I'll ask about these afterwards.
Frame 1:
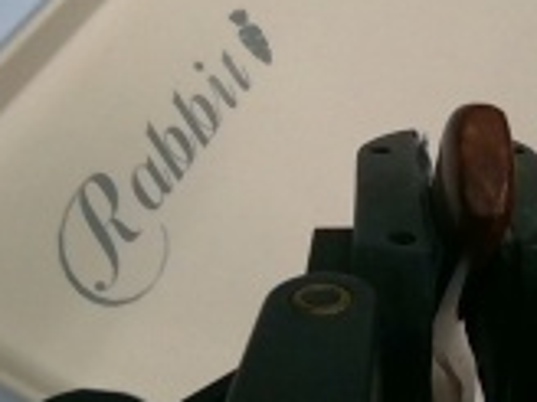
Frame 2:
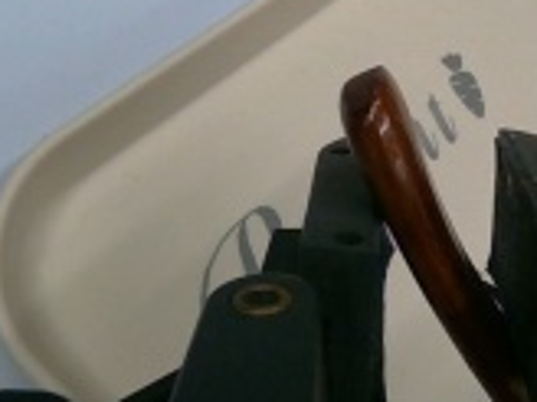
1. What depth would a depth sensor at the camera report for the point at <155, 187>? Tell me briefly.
Close to 6.3 inches.
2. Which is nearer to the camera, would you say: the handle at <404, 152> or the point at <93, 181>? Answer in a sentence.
The handle at <404, 152> is the nearer one.
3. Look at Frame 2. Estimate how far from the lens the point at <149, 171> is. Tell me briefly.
Around 6.3 inches.
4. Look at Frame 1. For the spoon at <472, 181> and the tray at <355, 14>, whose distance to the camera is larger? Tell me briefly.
The tray.
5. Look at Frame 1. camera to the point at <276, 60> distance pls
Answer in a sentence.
It's about 9.2 inches away.
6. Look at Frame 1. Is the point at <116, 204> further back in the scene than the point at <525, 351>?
yes
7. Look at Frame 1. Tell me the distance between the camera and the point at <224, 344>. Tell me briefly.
Maybe 8.2 inches.
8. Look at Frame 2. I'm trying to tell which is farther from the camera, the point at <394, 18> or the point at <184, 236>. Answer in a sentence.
The point at <394, 18>, it's more distant.
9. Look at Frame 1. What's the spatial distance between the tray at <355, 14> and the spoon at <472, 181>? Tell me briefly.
Straight line: 6.9 inches.
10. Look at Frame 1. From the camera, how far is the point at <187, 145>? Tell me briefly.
Somewhere near 8.6 inches.
